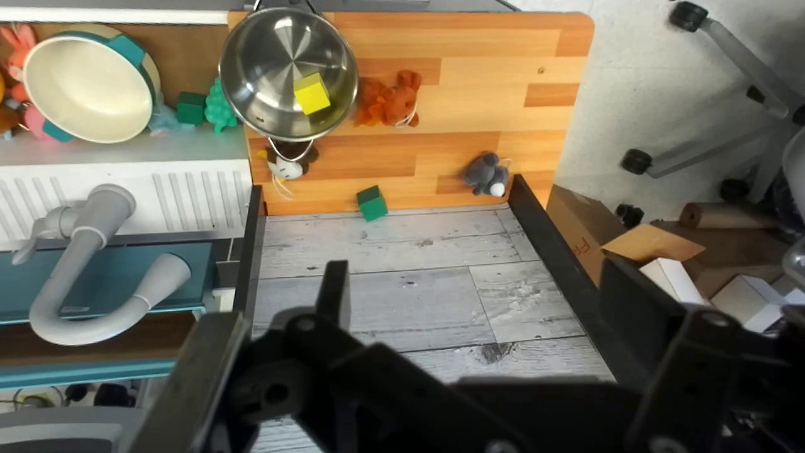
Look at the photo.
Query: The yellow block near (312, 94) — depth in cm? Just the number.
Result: 49.3
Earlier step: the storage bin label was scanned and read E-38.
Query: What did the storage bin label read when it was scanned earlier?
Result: The storage bin label read E-38.
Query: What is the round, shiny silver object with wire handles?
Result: It is a metal pot.
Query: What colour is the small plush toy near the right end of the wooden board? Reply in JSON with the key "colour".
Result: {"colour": "grey"}
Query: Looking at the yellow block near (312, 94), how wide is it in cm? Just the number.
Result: 3.5
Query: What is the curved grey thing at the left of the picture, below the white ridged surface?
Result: A toy sink faucet
